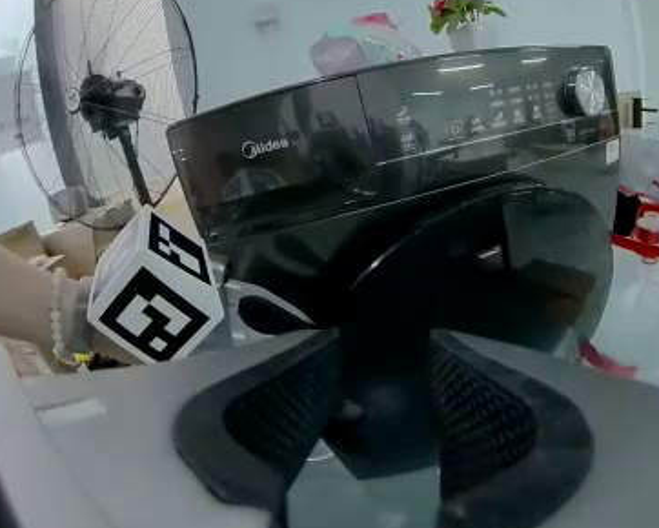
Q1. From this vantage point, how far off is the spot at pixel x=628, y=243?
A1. It's about 32.2 cm away.

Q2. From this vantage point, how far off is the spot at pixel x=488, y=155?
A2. It's about 24.0 cm away.

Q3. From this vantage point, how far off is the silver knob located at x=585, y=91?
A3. It's about 19.0 cm away.

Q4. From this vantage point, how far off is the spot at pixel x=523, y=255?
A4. It's about 26.9 cm away.

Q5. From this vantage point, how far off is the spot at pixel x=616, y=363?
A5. It's about 37.0 cm away.

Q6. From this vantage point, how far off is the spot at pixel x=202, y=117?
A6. It's about 23.9 cm away.

